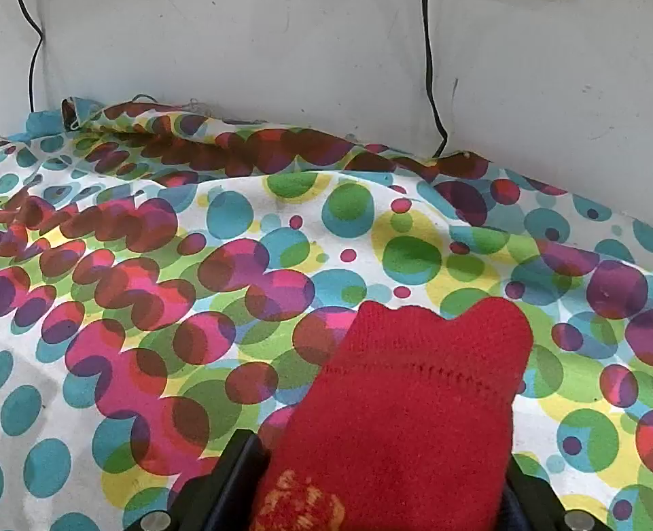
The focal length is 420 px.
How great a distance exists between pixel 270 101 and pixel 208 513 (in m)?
0.25

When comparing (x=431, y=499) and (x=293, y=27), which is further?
(x=293, y=27)

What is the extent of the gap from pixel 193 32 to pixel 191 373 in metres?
0.23

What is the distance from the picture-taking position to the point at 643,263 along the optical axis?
0.17 m

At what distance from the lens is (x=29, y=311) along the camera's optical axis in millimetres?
176

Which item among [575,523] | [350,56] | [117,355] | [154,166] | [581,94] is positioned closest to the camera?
[575,523]

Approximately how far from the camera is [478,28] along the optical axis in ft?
0.58

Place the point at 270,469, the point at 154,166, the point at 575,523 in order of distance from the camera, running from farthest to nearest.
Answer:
the point at 154,166 → the point at 270,469 → the point at 575,523

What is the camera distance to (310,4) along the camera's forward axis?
0.21 m

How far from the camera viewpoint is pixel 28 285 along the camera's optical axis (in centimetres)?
19.1

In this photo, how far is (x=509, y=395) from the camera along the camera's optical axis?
82 millimetres

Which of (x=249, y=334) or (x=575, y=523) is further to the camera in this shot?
(x=249, y=334)

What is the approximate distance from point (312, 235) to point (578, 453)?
0.14m

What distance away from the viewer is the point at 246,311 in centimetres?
16.3

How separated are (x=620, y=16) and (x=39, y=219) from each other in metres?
0.35

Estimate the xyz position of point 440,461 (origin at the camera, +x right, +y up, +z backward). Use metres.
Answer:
(0.021, -0.036, -0.070)

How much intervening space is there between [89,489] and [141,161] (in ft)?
0.74

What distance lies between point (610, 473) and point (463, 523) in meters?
0.08

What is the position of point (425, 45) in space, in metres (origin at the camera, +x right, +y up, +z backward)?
(0.048, 0.119, -0.196)

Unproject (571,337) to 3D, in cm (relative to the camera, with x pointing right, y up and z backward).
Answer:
(9.5, -2.5, -14.1)

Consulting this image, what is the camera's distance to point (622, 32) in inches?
5.51

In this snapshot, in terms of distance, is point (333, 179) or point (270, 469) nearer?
point (270, 469)

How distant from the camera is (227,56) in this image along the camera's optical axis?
0.25 m
